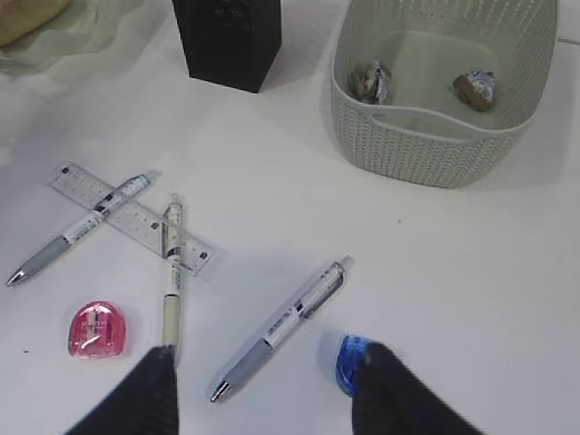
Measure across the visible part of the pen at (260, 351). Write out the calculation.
Real size ≈ 15.2 cm
Endpoints: (211, 401), (351, 260)
Apparent size = √((351 − 211)² + (401 − 260)²) = 199 px
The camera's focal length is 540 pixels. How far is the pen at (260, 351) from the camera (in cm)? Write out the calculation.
Distance = focal length × real size / apparent size = 540 × 15.2 / 199 = 41.2 cm
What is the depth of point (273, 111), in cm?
50.8
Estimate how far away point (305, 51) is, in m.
0.542
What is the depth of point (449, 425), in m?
0.085
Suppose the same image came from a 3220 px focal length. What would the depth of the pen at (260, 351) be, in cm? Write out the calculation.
Distance = focal length × real size / apparent size = 3220 × 15.2 / 199 = 245.9 cm
